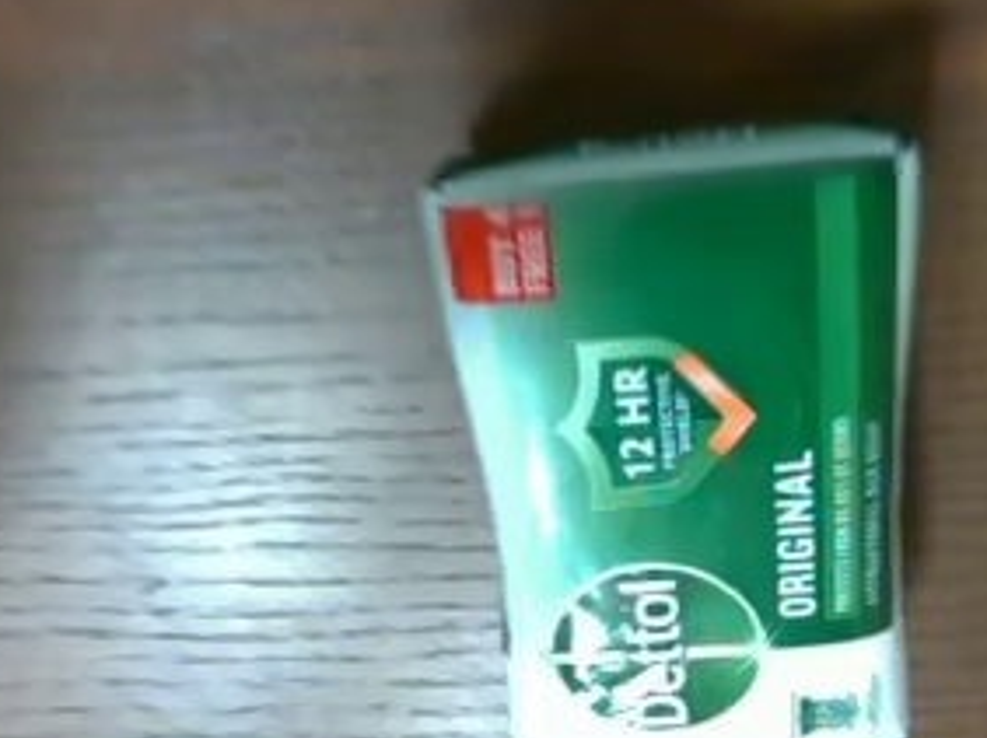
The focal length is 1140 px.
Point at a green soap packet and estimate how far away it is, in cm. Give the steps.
Pixel: (677, 274)
Edges: (483, 472), (902, 440)
Apparent size = sqrt((902 - 483)^2 + (472 - 440)^2) = 420 px
Actual size: about 5.1 cm
Depth = focal length * actual size / apparent size = 1140 * 5.1 / 420 = 13.8 cm
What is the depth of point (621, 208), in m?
0.124
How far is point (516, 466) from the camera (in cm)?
13.8
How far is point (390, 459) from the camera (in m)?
0.170
